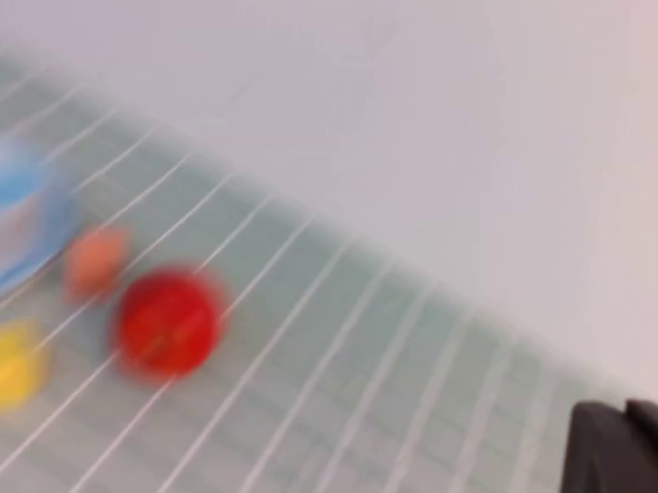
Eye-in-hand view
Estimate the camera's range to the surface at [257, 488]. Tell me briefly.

The depth is 19.1 inches.

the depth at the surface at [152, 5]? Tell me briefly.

Looks like 24.8 inches.

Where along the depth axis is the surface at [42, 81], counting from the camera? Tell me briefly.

Its depth is about 27.4 inches.

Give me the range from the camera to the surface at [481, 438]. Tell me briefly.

Its depth is about 22.4 inches.

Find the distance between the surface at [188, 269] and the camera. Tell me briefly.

23.4 inches.

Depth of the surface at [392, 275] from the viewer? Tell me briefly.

26.1 inches, roughly.

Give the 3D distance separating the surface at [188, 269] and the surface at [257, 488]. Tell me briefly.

About 7.7 inches, straight-line.

